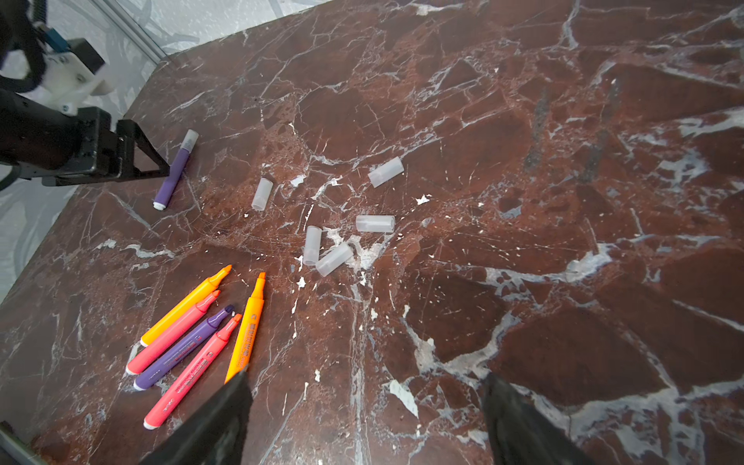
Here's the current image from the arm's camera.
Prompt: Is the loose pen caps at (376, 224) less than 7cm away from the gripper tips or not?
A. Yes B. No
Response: B

